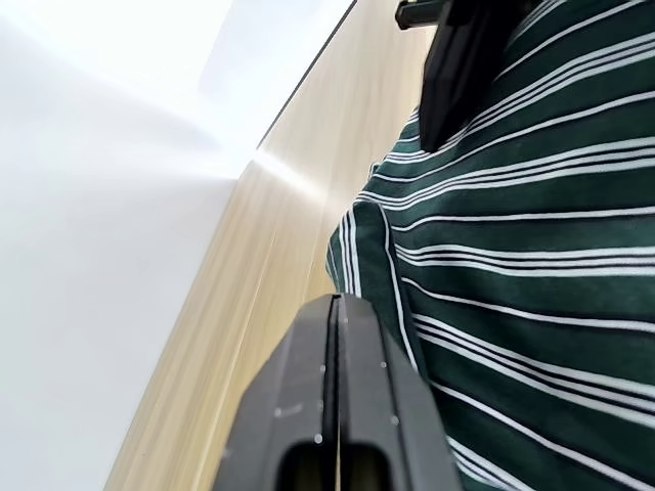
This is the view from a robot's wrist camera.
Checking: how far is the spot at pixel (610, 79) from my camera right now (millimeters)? Roughly 117 millimeters.
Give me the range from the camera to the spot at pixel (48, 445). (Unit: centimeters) It's 49.5 centimeters away.
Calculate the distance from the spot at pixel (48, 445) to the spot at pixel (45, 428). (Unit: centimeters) Roughly 2.8 centimeters.
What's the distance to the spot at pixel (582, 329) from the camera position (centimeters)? Looks like 10.0 centimeters.
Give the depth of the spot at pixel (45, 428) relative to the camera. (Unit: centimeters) 49.8 centimeters from the camera.
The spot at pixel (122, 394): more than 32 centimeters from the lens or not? yes
